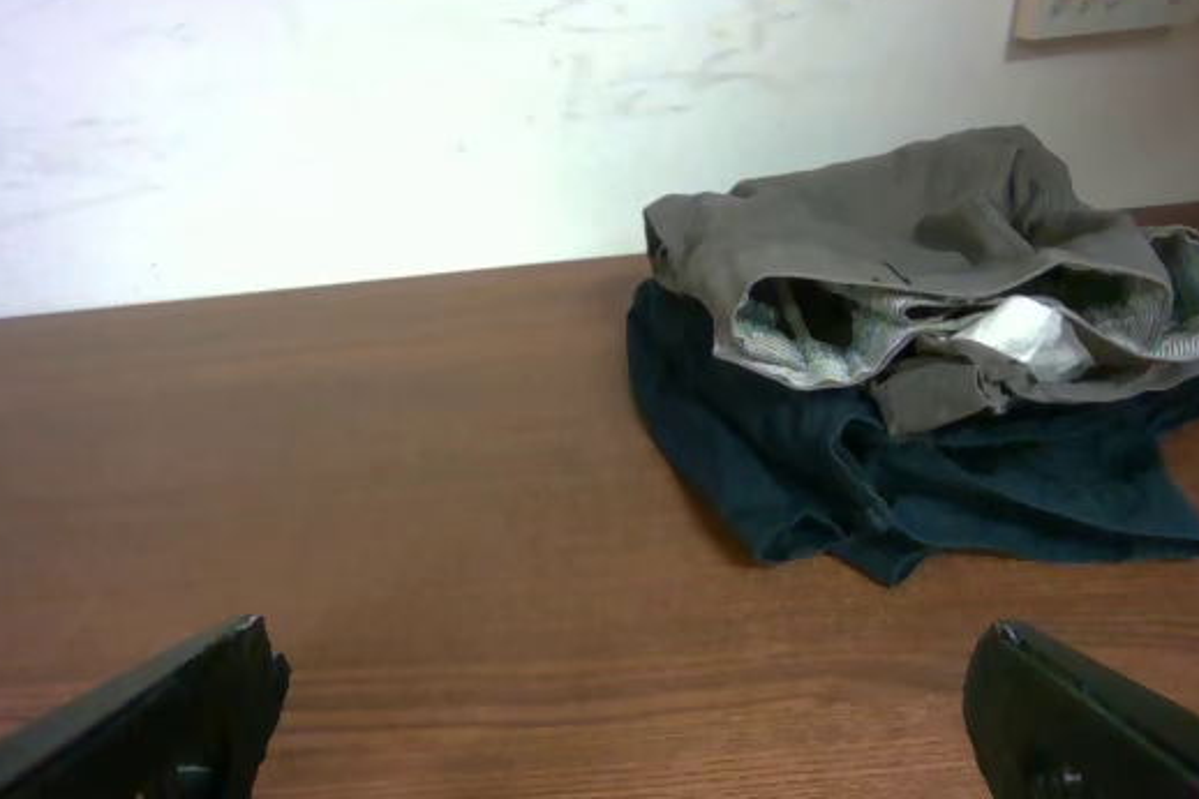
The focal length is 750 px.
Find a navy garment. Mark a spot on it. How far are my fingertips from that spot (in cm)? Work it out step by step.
Where the fingertips would meet: at (620, 656), depth ≈ 9.5 cm
Navy garment: at (1036, 483), depth ≈ 32.9 cm
Forward = object depth − fingertip depth = 32.9 − 9.5 = 23.4 cm
Right of the fingertips ≈ 18.3 cm
Down from the fingertips ≈ 1.1 cm
Total distance = √(forward² + right² + down²) = √(23.4² + 18.3² + 1.1²) = 29.7 cm
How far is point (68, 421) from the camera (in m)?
0.47
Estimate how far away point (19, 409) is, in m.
0.49
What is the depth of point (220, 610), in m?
0.33
